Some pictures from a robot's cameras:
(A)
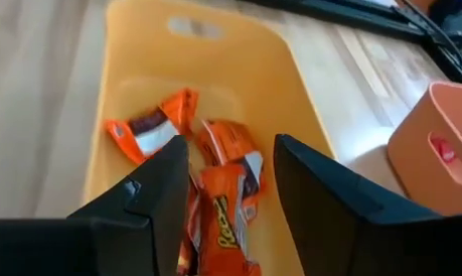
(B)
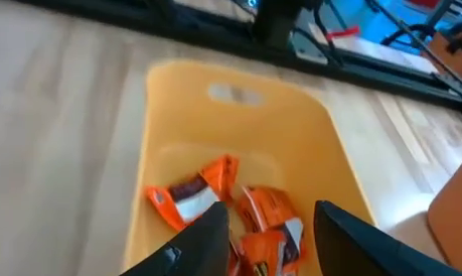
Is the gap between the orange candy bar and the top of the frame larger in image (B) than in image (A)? yes
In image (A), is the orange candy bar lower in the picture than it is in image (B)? no
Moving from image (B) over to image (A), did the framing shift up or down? down
